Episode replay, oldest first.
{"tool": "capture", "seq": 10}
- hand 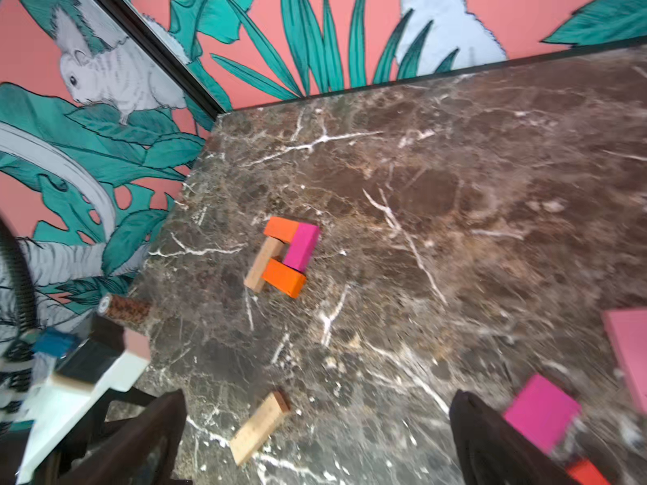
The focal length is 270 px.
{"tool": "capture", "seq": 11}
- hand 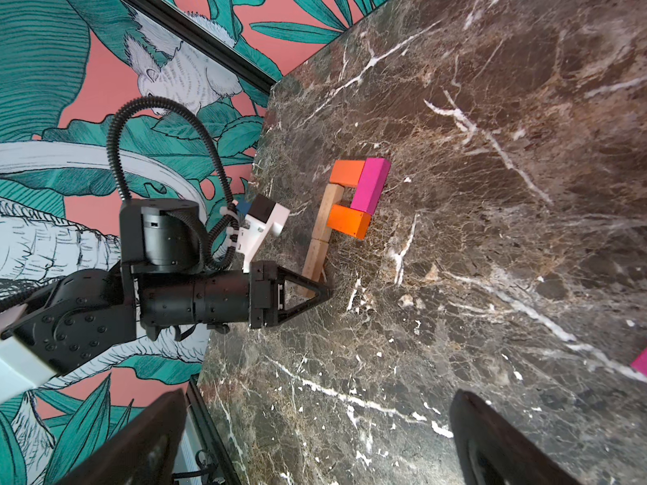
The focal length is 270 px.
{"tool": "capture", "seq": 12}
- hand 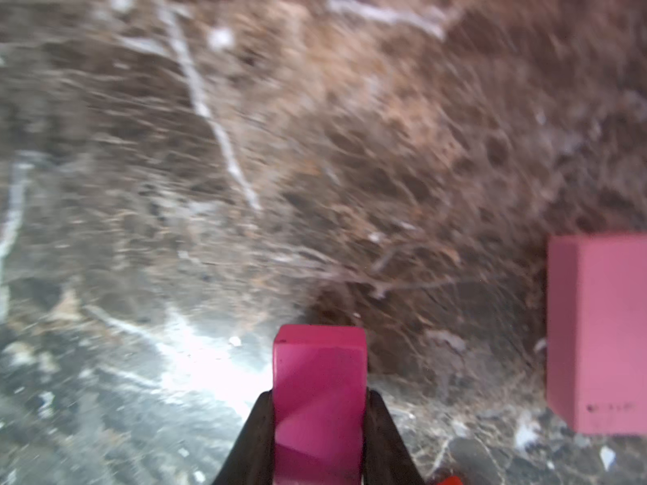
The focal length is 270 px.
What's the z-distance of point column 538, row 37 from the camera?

9.6 cm

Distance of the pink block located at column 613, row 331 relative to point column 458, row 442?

6.6 cm

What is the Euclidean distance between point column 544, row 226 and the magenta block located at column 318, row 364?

9.3 cm

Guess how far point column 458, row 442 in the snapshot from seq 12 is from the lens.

11.0 cm

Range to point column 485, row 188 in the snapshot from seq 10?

29.2 cm

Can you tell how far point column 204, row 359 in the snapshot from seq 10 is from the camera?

38.3 cm

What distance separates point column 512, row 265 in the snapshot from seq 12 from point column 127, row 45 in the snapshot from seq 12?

16.7 cm

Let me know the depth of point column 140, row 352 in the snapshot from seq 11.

59.9 cm

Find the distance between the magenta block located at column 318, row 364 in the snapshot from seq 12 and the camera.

8.3 cm

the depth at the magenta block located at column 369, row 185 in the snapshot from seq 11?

32.3 cm

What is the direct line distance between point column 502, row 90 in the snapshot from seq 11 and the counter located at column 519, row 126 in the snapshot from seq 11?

4.0 cm

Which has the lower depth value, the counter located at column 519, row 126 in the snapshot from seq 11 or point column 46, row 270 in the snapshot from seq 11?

The counter located at column 519, row 126 in the snapshot from seq 11

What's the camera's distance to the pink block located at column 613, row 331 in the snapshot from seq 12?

8.8 cm

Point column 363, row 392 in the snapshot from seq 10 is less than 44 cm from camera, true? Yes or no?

Yes

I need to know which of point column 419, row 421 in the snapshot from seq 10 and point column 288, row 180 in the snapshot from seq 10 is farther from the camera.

Point column 288, row 180 in the snapshot from seq 10

